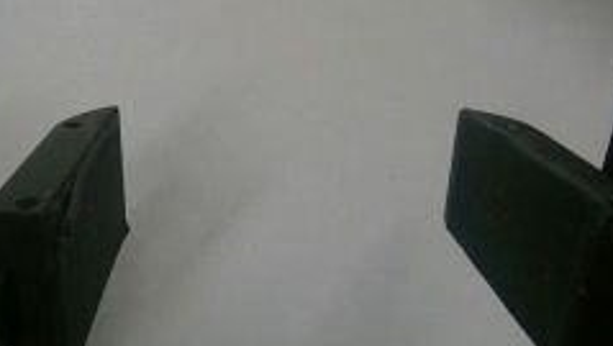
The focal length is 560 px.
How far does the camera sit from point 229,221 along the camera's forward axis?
14.7 cm

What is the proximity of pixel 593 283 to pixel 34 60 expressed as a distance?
0.131 m

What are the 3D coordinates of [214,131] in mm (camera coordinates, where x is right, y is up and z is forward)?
(-26, 12, 156)

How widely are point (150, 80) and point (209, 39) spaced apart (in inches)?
1.02

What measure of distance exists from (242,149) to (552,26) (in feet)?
0.585

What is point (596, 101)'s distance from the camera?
0.254 m

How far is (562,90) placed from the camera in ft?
0.809

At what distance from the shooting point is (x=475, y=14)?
241 millimetres

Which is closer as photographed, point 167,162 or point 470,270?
point 167,162

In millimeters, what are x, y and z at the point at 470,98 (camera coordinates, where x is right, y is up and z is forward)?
(60, 28, 216)

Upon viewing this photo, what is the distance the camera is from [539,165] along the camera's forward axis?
0.086 m

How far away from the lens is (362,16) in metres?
0.207

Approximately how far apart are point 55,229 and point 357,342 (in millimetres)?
104

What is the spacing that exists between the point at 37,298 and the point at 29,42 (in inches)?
3.81

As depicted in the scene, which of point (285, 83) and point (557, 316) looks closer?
point (557, 316)

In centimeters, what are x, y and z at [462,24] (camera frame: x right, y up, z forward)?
(6.3, 6.1, 23.4)

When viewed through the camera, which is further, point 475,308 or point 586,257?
point 475,308

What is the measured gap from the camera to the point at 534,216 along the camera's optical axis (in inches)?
3.41

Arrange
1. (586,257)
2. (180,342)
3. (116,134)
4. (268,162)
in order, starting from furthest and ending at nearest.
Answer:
(268,162) → (180,342) → (116,134) → (586,257)

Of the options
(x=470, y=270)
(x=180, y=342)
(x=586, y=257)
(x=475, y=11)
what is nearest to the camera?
(x=586, y=257)

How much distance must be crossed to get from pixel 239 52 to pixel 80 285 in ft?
0.365

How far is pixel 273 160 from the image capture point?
0.531 feet

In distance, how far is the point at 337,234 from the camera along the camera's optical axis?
0.162m
